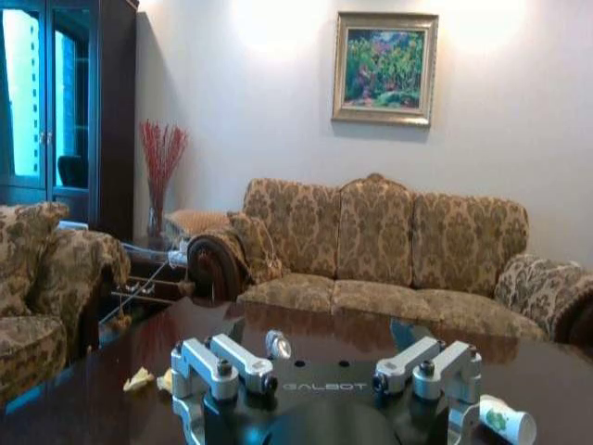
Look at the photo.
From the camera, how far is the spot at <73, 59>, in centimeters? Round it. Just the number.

237

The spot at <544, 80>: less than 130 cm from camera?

No.

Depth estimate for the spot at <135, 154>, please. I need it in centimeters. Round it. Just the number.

274

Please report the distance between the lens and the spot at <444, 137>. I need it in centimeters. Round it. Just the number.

233

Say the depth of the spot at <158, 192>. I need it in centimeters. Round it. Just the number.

252

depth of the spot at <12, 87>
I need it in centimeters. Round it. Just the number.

242

